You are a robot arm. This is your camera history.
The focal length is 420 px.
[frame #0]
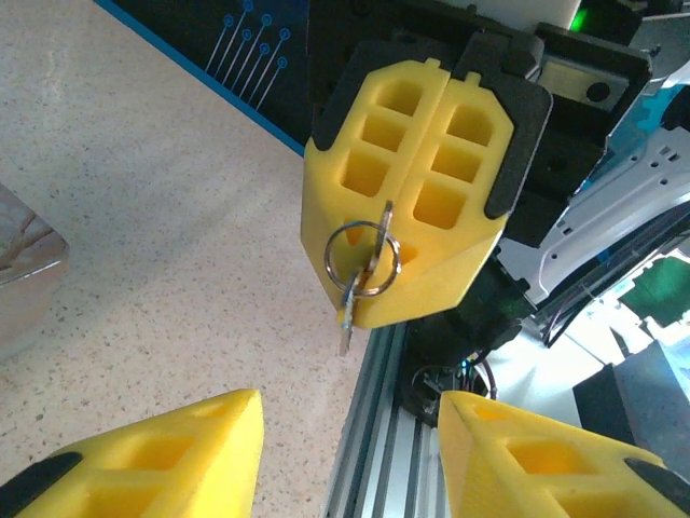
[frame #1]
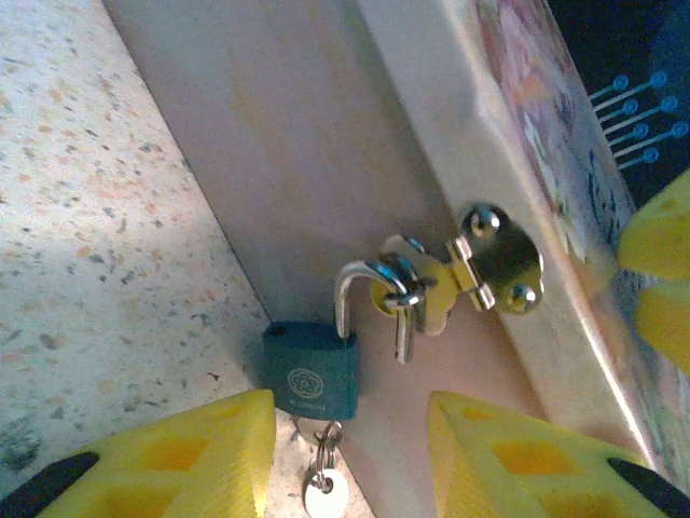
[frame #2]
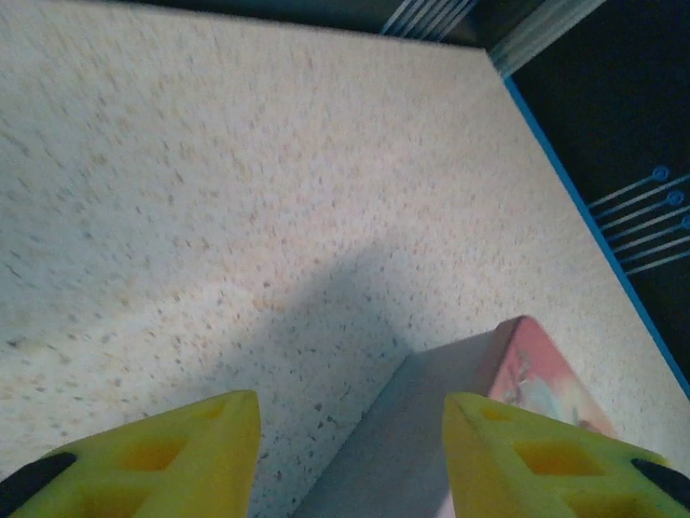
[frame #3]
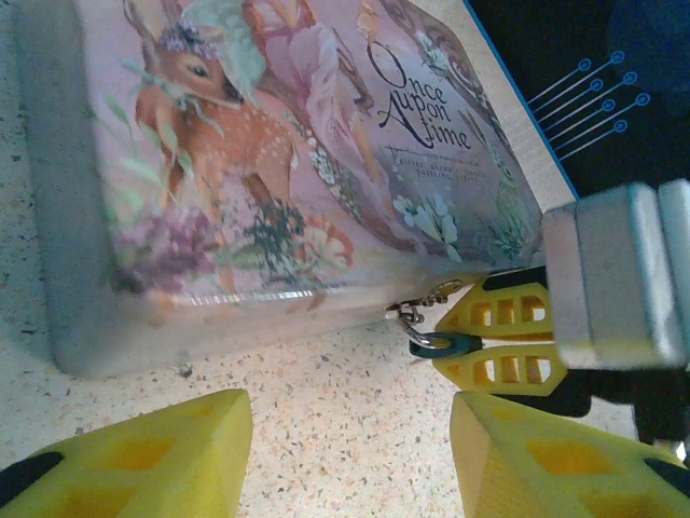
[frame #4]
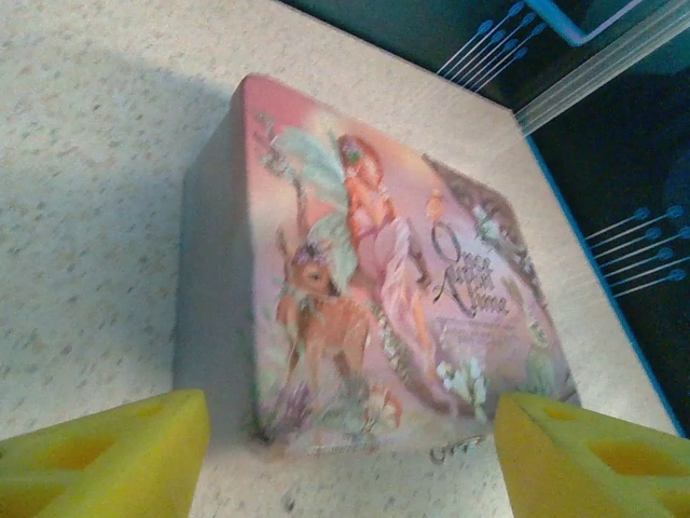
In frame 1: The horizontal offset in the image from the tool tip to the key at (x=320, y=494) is 0.01 meters to the left.
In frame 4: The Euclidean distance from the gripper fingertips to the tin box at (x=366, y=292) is 0.10 meters.
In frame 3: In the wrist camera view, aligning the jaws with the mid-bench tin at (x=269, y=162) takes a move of 0.02 meters to the left and 0.04 meters up.
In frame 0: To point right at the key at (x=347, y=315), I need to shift 0.00 meters to the left and 0.02 meters up.
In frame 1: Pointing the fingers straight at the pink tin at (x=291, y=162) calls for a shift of 0.02 meters to the left and 0.05 meters up.
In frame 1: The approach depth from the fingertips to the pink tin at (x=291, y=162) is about 0.04 meters.
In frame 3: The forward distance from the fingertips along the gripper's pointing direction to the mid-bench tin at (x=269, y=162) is 0.06 meters.
